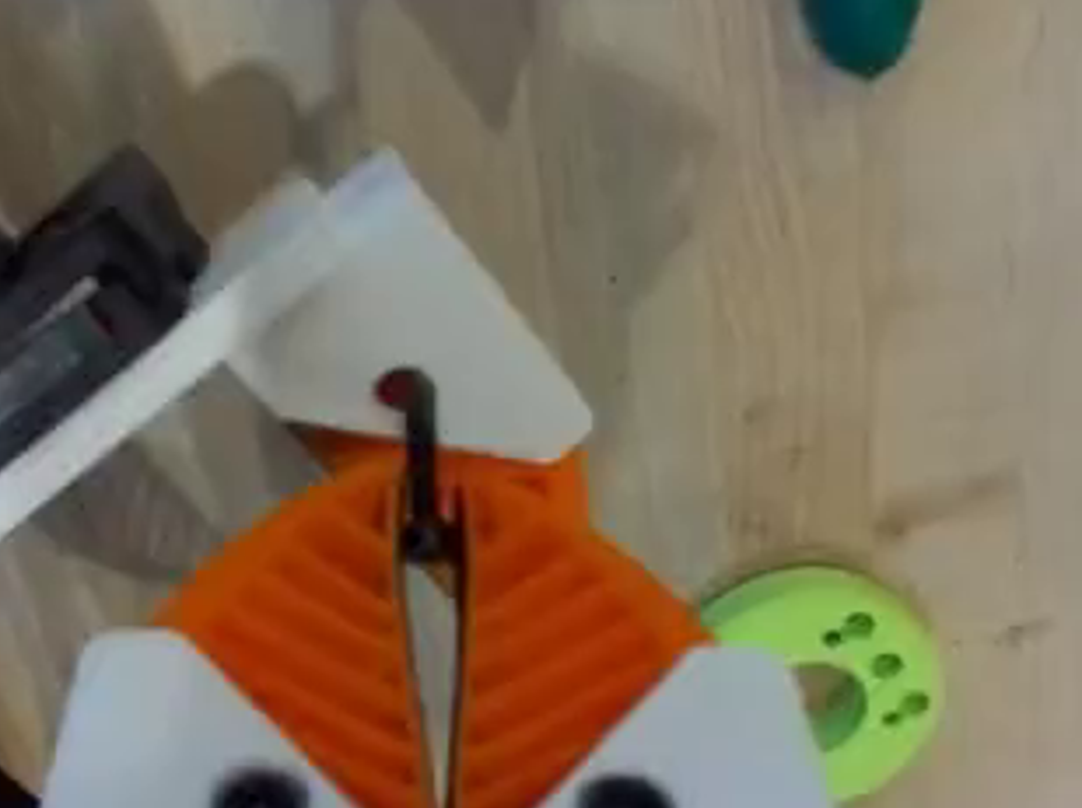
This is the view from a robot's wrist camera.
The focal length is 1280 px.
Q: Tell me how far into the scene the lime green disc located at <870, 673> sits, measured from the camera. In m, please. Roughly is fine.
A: 0.41 m.
